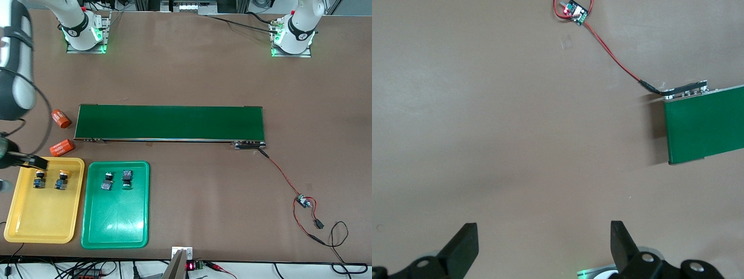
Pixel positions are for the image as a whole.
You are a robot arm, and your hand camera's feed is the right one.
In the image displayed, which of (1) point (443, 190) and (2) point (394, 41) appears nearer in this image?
(2) point (394, 41)

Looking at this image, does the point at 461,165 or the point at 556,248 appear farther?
the point at 556,248

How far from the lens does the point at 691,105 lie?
50.3 centimetres

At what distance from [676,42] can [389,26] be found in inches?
25.77

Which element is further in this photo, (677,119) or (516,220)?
(516,220)

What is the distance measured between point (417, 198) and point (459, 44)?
16.08 inches

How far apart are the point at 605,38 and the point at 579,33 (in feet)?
0.200

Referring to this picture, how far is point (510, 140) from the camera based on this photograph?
567 millimetres

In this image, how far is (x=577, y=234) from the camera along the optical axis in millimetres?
644

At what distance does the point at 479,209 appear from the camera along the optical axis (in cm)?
60.7

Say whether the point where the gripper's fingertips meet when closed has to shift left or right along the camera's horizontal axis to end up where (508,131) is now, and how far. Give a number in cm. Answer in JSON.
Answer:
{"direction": "left", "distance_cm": 11.8}

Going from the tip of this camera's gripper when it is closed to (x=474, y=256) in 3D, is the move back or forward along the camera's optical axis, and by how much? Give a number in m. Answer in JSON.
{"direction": "back", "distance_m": 0.019}

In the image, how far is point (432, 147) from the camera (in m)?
0.560

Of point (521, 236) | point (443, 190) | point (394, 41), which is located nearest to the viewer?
point (394, 41)

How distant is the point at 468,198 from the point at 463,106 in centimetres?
24.1

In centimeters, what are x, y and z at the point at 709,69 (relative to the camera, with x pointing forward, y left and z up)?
(55.4, -37.1, 18.0)

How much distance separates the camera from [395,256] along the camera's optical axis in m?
0.624

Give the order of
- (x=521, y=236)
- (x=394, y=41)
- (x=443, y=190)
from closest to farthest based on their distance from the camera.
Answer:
(x=394, y=41), (x=443, y=190), (x=521, y=236)

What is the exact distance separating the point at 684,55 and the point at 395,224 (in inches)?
34.04

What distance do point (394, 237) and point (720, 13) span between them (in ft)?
3.292

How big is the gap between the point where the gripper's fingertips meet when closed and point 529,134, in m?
0.416

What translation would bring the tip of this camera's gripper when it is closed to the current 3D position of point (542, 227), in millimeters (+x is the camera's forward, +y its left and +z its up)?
(467, 38, -178)

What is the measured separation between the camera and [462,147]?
564 millimetres

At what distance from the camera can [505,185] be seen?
59.5cm

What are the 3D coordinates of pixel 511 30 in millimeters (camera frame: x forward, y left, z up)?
(507, 110, 253)

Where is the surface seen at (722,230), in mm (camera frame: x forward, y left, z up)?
(670, -487, -265)

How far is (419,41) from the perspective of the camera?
50.1 cm
